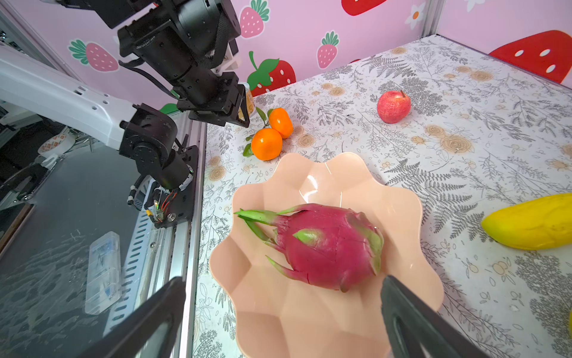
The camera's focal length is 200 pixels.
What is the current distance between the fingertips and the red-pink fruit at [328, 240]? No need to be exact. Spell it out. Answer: twelve centimetres
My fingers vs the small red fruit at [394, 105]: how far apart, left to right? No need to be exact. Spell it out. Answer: right: twenty-one centimetres
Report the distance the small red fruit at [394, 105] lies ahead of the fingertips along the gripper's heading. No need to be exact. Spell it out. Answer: thirty-two centimetres
